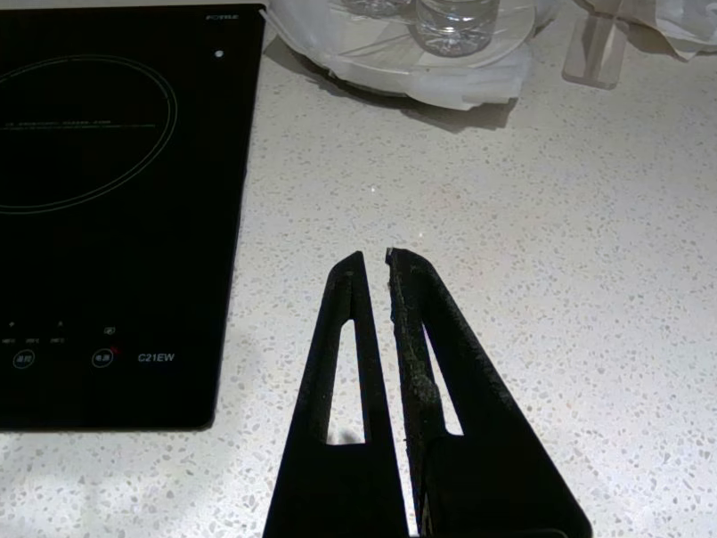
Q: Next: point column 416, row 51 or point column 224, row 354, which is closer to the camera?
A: point column 224, row 354
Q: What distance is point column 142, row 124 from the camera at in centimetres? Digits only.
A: 45.2
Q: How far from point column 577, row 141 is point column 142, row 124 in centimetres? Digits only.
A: 34.1
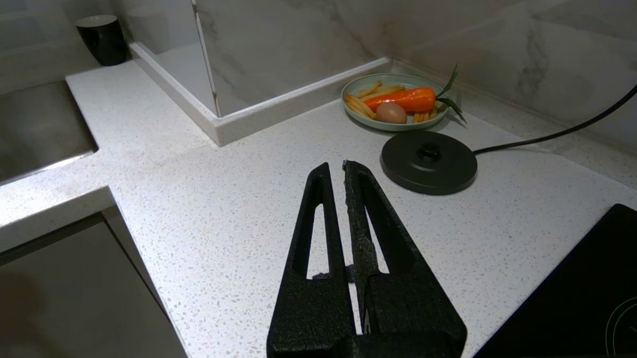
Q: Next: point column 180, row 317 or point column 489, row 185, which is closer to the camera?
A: point column 180, row 317
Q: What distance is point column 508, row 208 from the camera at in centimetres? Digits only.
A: 45.8
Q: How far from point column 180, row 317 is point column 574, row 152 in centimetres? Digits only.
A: 58.9
